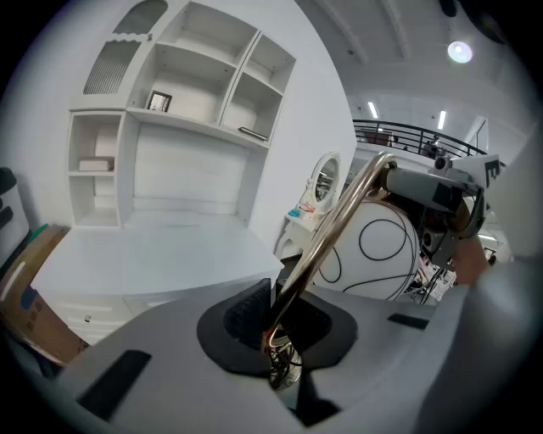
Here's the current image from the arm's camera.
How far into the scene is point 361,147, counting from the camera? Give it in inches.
128.2 in
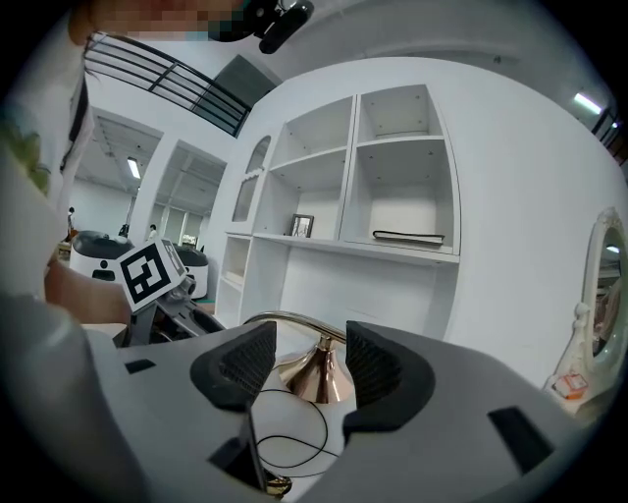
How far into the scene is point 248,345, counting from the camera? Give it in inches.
2.5 in
